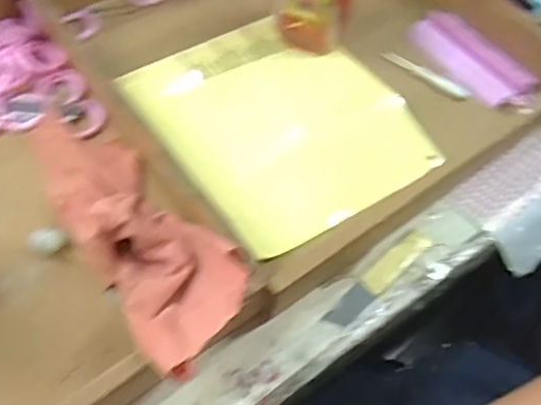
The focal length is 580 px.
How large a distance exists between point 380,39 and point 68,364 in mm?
443

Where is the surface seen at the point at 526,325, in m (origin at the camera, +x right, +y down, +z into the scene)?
(0.464, 0.225, 1.081)

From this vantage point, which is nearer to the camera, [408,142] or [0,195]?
[0,195]

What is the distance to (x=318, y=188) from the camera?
506 millimetres

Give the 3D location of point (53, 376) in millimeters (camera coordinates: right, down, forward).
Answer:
(-147, 118, 386)

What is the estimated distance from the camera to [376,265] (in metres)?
0.452

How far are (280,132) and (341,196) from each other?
0.253ft

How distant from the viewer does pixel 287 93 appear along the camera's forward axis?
51.3 centimetres

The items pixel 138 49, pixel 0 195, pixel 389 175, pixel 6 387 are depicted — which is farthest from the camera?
pixel 138 49

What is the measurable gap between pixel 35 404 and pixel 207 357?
4.60 inches

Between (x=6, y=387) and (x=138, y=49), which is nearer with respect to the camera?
(x=6, y=387)

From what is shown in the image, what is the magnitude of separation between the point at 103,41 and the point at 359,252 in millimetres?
311

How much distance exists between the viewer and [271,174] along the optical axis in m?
0.504

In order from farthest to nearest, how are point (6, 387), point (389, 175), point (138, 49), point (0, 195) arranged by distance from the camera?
point (138, 49), point (389, 175), point (0, 195), point (6, 387)

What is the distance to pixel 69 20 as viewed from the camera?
55.2 centimetres

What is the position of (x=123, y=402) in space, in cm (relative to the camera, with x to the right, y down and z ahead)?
(-9.9, 13.5, 38.6)

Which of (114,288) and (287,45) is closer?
(114,288)

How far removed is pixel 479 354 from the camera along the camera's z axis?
0.503 metres

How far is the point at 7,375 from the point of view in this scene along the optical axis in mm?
387

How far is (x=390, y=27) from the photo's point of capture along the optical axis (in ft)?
2.006

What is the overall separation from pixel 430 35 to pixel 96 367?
424mm

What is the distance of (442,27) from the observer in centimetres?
56.4

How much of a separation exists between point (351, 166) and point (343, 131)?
0.105 feet
